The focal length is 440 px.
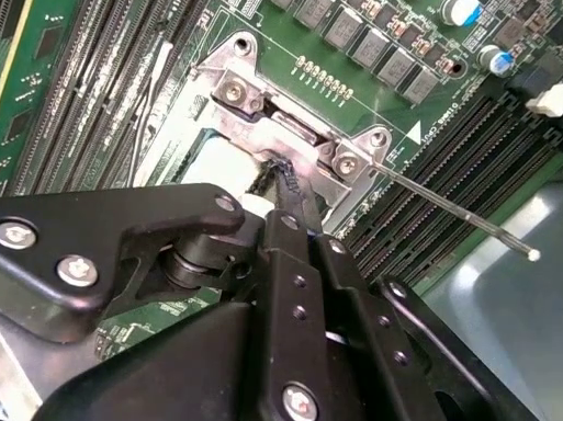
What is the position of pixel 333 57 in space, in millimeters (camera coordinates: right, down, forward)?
(16, -49, 143)

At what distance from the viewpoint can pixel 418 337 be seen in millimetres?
114

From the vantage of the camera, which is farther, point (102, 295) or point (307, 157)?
point (307, 157)

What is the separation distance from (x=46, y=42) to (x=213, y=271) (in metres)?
0.082

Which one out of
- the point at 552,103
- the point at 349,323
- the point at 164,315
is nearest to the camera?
the point at 349,323

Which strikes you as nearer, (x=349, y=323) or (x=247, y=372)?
(x=247, y=372)

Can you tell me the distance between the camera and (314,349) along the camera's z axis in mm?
78

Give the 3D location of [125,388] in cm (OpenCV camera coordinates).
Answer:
(-2.2, 2.6, 6.0)

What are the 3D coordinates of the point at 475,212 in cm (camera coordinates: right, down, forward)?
(7.3, 0.1, 16.8)

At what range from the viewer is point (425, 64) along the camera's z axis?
145 millimetres

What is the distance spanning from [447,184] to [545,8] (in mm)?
61

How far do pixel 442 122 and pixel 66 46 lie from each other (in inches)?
5.02

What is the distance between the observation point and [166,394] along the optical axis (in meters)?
0.063

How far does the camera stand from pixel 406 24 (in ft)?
0.454

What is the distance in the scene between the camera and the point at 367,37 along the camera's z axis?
13.3 cm

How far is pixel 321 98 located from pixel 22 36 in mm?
90

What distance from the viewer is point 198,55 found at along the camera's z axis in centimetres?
14.1

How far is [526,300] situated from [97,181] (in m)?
0.160

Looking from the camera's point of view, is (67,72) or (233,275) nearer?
(233,275)

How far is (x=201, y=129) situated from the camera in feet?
0.497

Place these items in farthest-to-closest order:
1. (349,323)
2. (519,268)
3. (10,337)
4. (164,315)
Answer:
(164,315), (519,268), (349,323), (10,337)

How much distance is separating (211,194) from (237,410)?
0.063m

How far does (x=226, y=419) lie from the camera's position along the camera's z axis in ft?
0.211
